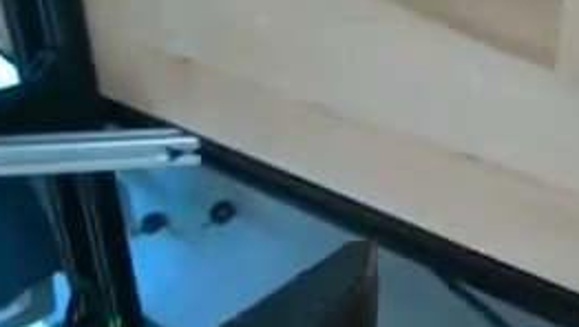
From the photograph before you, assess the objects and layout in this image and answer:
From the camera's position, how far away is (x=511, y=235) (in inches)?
12.75

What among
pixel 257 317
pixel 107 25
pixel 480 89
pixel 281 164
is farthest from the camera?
pixel 107 25

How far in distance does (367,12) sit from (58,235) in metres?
0.39

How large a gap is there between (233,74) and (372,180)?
110 mm

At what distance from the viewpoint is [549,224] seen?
0.30 meters

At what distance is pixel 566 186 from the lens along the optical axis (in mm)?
291

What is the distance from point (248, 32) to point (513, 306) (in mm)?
205

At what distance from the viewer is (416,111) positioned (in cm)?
33.9

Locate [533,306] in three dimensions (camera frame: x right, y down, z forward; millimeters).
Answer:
(115, 68, 325)

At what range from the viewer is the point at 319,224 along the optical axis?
16.83 inches

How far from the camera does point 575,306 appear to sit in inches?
12.19

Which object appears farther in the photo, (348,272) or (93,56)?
(93,56)

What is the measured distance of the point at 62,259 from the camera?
0.65m

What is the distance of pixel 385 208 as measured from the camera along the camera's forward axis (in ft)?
1.25

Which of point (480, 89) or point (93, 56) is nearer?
point (480, 89)

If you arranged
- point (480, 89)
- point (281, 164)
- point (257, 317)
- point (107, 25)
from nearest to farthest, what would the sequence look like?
point (257, 317), point (480, 89), point (281, 164), point (107, 25)

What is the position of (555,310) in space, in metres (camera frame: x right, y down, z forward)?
(0.122, 0.069, 0.316)

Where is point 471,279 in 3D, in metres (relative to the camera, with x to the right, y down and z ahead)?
(0.091, 0.058, 0.350)

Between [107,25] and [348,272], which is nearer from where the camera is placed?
[348,272]

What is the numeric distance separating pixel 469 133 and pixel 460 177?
0.082ft

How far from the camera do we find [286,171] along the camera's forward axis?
430mm

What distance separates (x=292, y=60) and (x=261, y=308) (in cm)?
31.5

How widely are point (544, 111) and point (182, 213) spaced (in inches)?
12.44
